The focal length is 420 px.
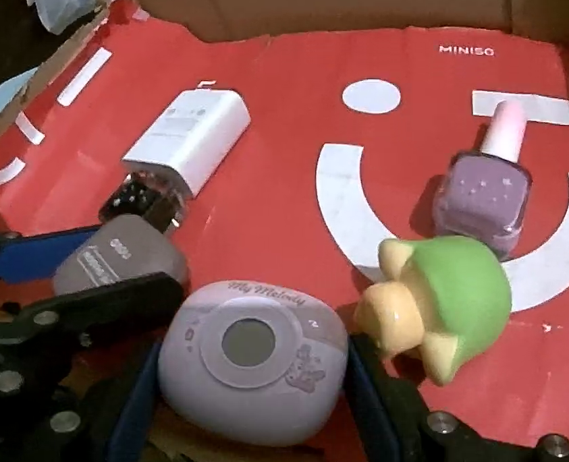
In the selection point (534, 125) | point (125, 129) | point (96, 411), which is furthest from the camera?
point (125, 129)

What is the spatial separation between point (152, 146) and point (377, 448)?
17.2 cm

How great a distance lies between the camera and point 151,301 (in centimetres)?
12.5

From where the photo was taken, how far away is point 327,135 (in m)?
0.202

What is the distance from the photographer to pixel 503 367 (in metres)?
0.118

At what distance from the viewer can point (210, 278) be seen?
169 mm

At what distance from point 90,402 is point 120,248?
76 mm

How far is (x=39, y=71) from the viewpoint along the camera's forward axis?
0.225m

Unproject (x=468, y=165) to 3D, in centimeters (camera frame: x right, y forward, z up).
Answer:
(7.0, 14.6, 2.5)

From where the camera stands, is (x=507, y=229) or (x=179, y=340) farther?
(x=507, y=229)

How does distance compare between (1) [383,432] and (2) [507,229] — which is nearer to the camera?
(1) [383,432]

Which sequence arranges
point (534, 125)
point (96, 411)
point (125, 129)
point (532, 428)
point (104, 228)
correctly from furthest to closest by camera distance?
1. point (125, 129)
2. point (534, 125)
3. point (104, 228)
4. point (532, 428)
5. point (96, 411)

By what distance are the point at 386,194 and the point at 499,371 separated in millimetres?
86

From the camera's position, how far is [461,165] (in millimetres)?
147

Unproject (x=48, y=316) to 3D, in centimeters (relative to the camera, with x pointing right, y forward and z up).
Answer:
(-6.3, 9.7, -2.3)

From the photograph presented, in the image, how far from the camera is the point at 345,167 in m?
0.186

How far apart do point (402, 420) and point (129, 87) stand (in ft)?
0.895

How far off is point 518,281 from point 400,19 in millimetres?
190

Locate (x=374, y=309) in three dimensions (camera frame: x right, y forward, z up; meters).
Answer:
(0.025, 0.112, -0.022)

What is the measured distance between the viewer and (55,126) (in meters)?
0.240

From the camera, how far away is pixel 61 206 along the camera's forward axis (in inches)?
8.69

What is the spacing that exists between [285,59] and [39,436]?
25.5 centimetres

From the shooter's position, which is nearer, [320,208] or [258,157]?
[320,208]
